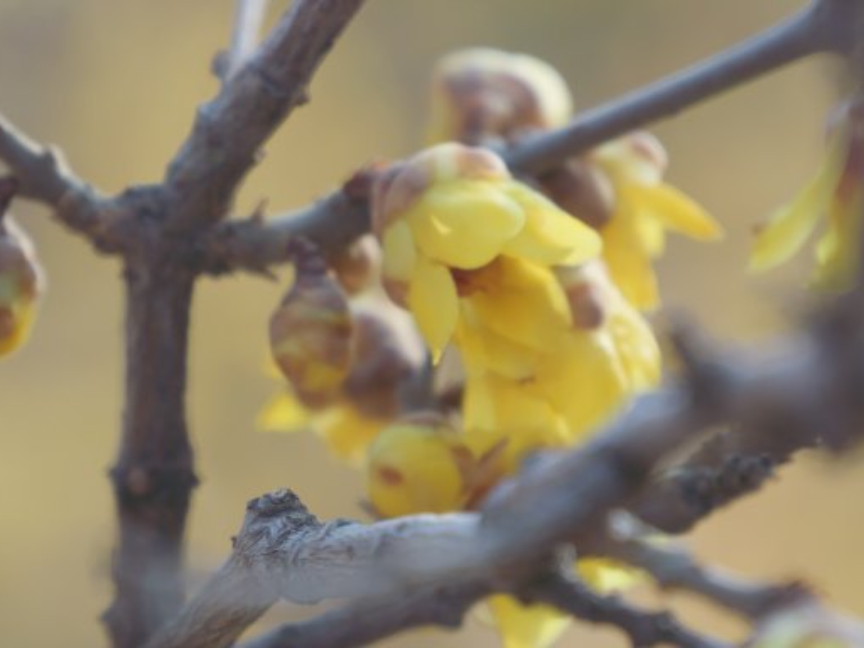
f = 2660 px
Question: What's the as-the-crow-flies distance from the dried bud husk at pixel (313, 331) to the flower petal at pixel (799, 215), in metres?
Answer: About 0.040 metres, straight-line.

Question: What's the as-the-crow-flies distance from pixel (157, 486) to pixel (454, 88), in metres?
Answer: About 0.050 metres, straight-line.

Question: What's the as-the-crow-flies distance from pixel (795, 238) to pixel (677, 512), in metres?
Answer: About 0.033 metres, straight-line.

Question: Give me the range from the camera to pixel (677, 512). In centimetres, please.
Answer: Looks like 18.9 centimetres.

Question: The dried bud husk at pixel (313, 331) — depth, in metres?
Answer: The camera is 0.201 metres from the dried bud husk at pixel (313, 331).

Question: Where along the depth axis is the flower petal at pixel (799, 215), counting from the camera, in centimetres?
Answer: Roughly 21.1 centimetres from the viewpoint.

